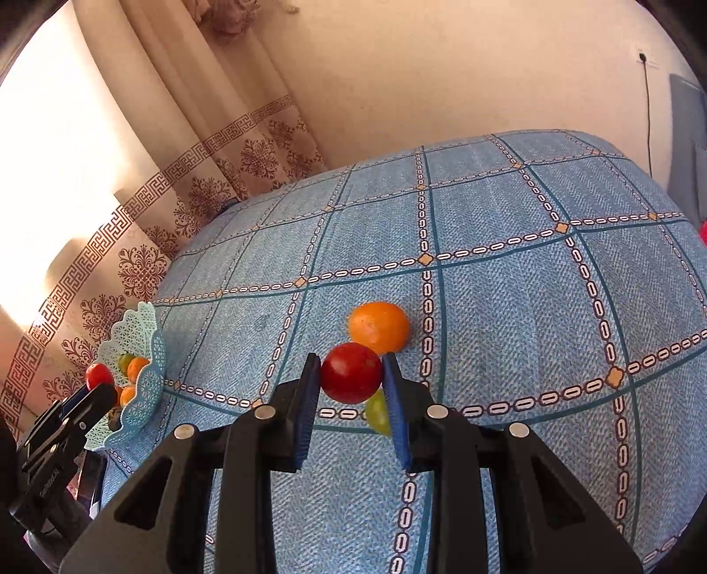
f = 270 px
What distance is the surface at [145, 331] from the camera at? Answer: 30.6 centimeters
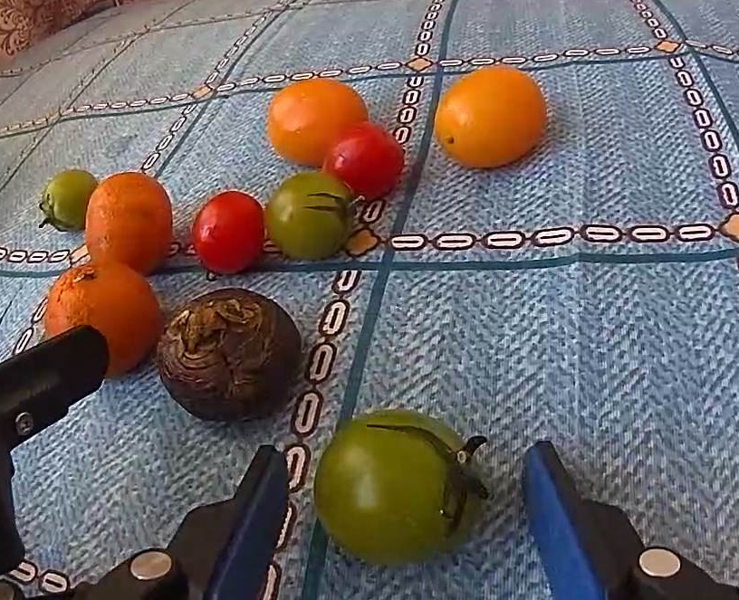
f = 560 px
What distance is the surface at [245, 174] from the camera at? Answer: 23.1 centimeters
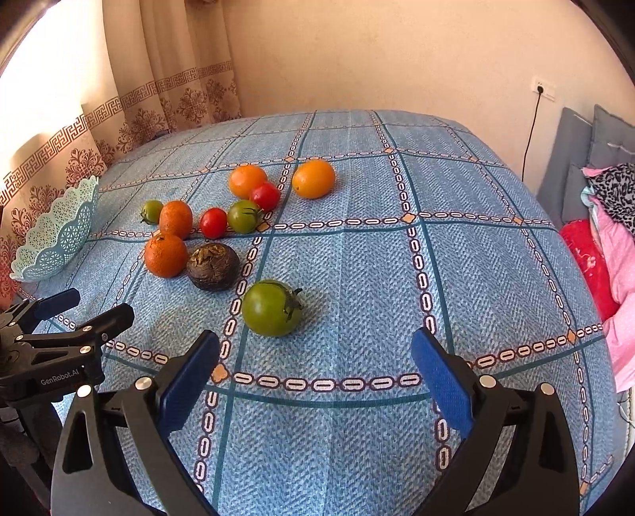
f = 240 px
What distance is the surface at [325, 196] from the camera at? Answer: 23.6 centimeters
